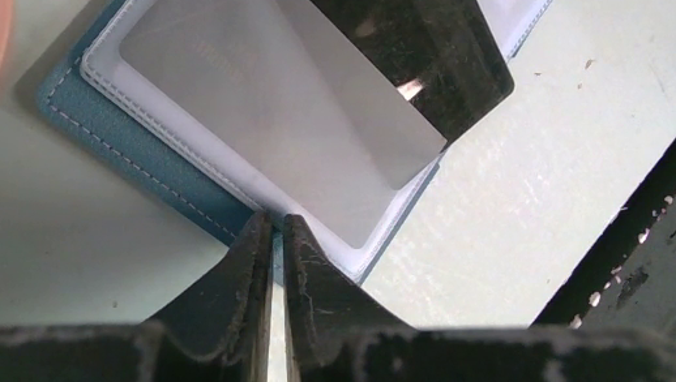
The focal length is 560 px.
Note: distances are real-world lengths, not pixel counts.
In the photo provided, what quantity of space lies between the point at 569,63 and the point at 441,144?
0.07m

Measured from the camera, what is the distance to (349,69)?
0.15 m

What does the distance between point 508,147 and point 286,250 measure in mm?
105

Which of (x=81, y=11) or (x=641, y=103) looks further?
(x=641, y=103)

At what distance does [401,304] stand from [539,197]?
0.07 m

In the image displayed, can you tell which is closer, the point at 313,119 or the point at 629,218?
the point at 313,119

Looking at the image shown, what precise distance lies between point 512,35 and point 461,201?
55mm

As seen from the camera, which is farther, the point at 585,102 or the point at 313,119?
the point at 585,102

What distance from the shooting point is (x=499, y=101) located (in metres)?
0.18

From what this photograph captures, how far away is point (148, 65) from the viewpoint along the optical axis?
0.411 feet

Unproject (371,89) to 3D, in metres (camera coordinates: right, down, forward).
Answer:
(0.009, -0.028, 0.155)

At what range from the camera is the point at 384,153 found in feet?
0.53

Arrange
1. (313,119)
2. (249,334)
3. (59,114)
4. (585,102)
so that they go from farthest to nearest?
(585,102), (313,119), (59,114), (249,334)

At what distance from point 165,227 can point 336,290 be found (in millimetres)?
66

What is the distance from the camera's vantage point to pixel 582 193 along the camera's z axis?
0.707ft

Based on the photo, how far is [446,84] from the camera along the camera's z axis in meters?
0.17

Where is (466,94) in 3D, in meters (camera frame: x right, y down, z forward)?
(0.038, -0.029, 0.172)

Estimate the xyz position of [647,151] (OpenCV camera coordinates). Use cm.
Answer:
(12.0, -1.6, 23.0)

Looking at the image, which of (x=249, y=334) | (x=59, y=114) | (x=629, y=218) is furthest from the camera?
(x=629, y=218)

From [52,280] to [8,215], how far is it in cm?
1.9

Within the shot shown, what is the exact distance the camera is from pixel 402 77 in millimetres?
159

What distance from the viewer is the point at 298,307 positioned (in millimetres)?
87

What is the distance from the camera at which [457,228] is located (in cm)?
18.9
